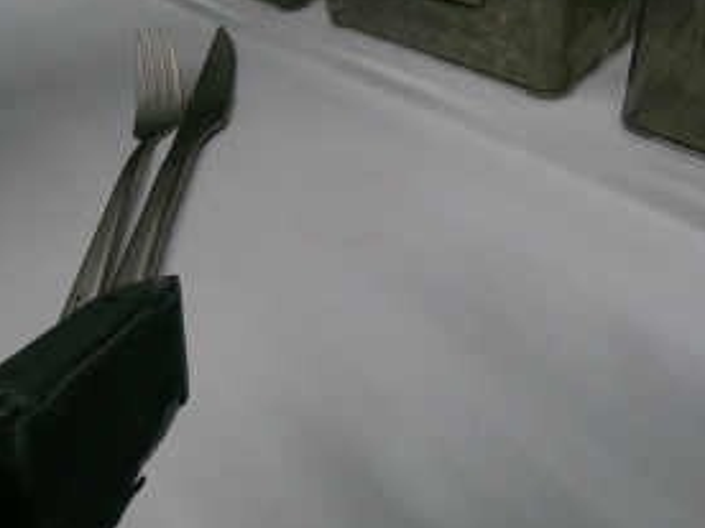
Input: Give me the range from the camera to the spot at pixel (517, 42).
Output: approx. 21.3 centimetres
Input: Find the depth of the spot at pixel (512, 200).
Output: approx. 18.8 centimetres
Input: Depth comparison between the spot at pixel (123, 485) and the spot at pixel (376, 182): which is farther?
Output: the spot at pixel (376, 182)
Input: In terms of depth, which comes first from the camera: the spot at pixel (346, 266) or the spot at pixel (113, 427)?
Output: the spot at pixel (113, 427)
Input: how far away is the spot at pixel (624, 350) from the camera in this shot
Output: approx. 14.4 centimetres
Input: What distance separates the spot at pixel (123, 485) from the spot at pixel (346, 266)?
Output: approx. 11.9 centimetres
